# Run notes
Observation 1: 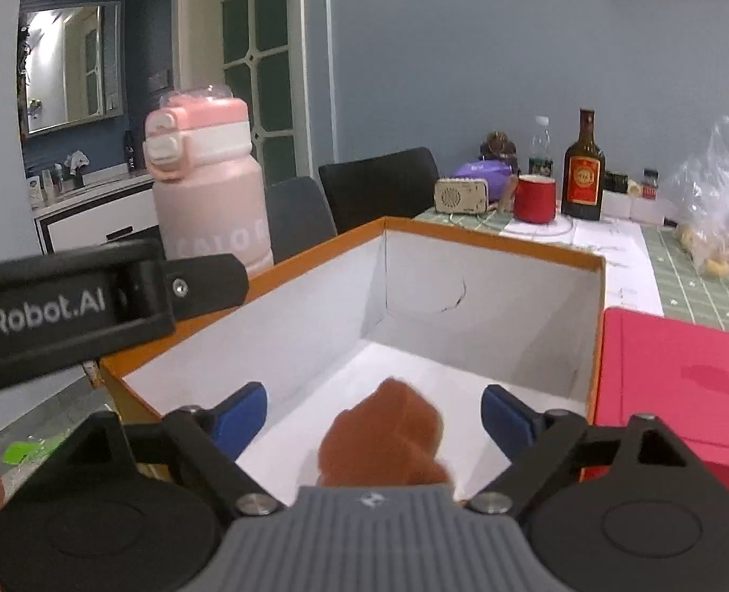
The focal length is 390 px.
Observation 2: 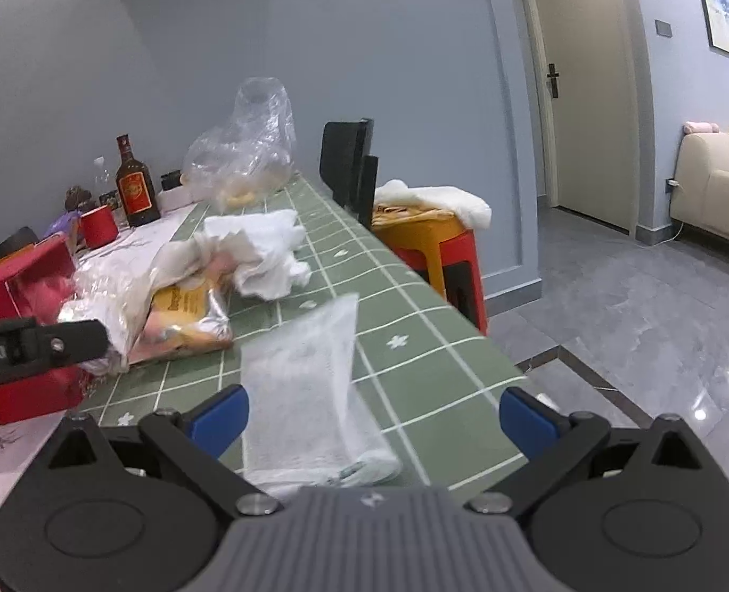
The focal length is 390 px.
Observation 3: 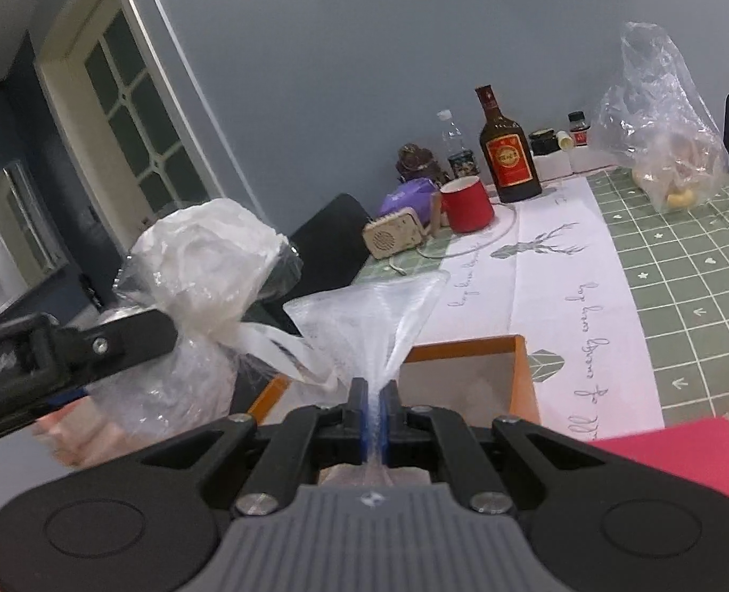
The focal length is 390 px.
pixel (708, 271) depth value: 33 centimetres.
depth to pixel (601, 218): 55 centimetres.
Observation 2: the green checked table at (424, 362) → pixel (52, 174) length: 127 centimetres.
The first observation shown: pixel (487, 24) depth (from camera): 82 centimetres.
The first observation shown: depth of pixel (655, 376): 14 centimetres.
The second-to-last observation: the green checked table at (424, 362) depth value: 23 centimetres.
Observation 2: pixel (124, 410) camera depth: 23 centimetres.
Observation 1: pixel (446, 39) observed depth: 90 centimetres.
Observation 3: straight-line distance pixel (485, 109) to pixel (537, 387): 58 centimetres.
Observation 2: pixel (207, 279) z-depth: 32 centimetres.
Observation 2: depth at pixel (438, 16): 105 centimetres.
